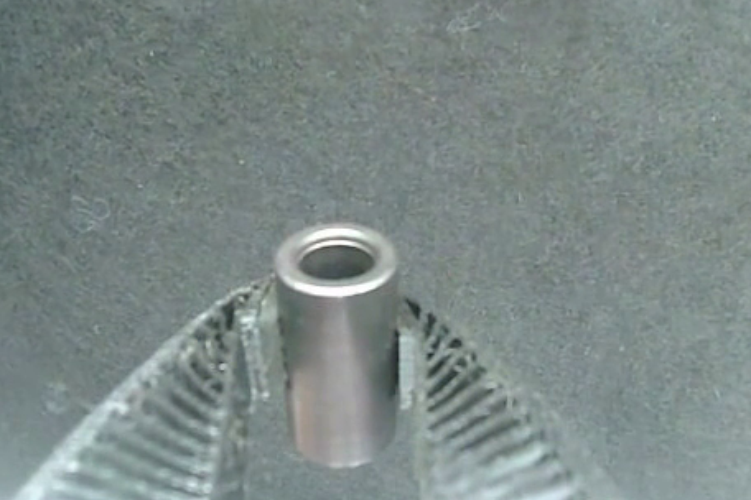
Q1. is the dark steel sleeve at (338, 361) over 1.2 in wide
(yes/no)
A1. No

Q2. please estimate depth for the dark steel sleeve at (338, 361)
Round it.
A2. 12 cm

